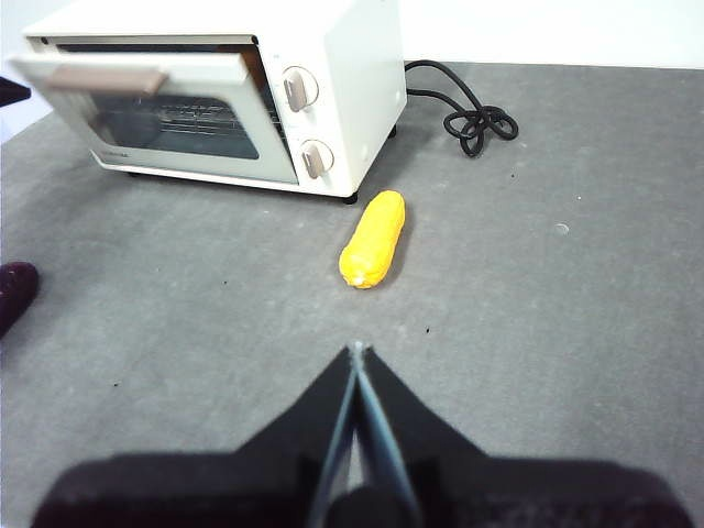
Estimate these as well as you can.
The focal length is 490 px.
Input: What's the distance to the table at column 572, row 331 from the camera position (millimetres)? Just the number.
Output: 406
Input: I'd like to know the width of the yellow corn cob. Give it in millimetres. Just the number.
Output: 44
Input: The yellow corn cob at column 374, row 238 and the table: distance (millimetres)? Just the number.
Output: 188
